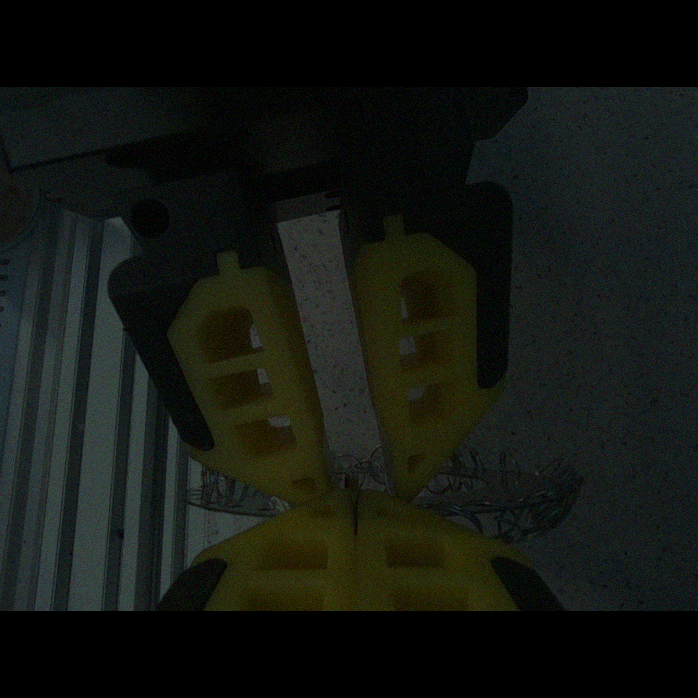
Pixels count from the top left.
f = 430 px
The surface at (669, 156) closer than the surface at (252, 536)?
No.
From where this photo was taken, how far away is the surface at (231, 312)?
It's 3.0 in away.
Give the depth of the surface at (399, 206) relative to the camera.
Approximately 2.8 in.
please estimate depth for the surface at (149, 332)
Approximately 2.9 in.
